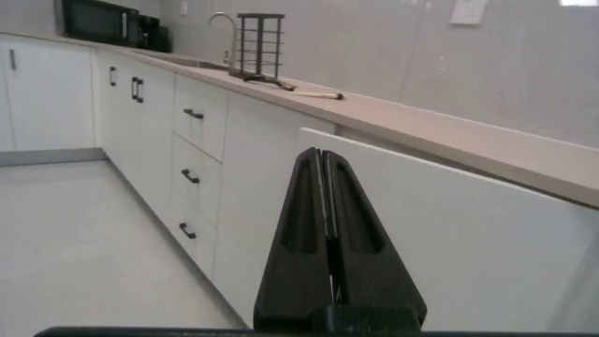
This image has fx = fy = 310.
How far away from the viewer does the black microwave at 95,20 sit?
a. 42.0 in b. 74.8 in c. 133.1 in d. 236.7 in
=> b.
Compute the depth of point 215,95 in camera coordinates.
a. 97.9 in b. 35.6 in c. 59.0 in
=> b.
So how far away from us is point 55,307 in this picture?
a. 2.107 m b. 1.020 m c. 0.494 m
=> b.
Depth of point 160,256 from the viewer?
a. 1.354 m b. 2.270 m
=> a.
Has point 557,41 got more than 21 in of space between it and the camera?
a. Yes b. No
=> a.
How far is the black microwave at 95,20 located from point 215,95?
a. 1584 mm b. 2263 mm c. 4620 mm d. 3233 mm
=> a.
